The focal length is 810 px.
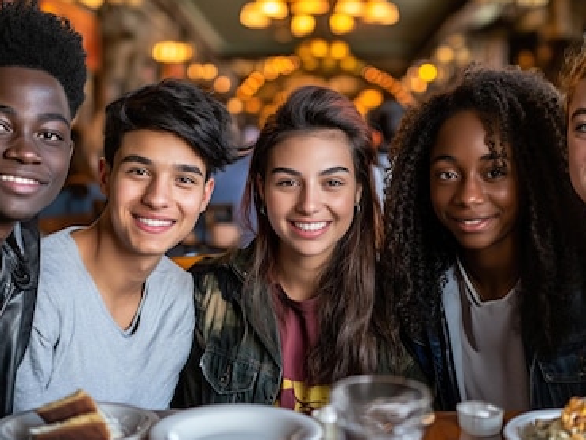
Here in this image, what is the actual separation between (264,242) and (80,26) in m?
8.69

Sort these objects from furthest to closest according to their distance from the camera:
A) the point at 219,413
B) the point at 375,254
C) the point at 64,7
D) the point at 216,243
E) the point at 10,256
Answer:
the point at 64,7, the point at 216,243, the point at 375,254, the point at 10,256, the point at 219,413

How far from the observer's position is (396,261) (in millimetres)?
2499

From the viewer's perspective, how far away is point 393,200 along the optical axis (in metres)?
2.55

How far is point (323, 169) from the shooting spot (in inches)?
91.8

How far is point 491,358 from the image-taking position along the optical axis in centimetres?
240

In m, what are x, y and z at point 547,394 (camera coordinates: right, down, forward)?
(0.70, 0.48, 2.22)

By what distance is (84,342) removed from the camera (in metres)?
2.14

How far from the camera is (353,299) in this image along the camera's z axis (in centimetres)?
238

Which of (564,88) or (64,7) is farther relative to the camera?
(64,7)

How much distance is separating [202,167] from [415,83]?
72.6ft

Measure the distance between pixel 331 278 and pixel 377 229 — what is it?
0.24m

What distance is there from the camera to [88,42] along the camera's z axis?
10471mm

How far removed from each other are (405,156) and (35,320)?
1206 mm

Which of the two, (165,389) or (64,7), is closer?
(165,389)

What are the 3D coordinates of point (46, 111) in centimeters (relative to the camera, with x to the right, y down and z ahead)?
(-56, -25, 186)

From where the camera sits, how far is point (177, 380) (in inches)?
90.5

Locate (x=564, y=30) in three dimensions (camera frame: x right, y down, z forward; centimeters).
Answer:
(442, -308, 1304)

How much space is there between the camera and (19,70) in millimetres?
1869

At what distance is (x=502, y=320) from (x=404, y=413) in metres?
1.31

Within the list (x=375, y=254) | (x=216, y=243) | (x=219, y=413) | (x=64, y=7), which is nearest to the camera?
(x=219, y=413)

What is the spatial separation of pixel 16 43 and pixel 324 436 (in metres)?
1.13

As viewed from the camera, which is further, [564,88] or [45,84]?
[564,88]
